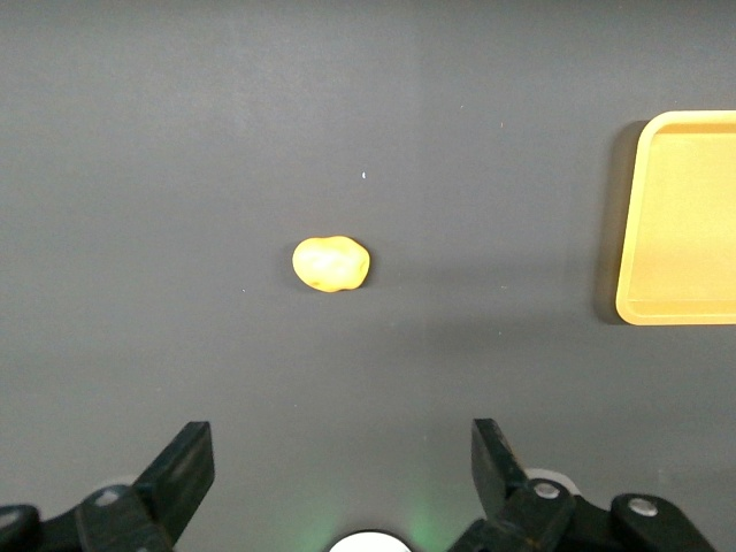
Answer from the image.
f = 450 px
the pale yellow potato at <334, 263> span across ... 9.0 cm.
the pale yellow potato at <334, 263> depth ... 52.7 cm.
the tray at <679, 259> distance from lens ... 58.0 cm.
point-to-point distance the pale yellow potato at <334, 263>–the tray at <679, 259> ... 45.1 cm.
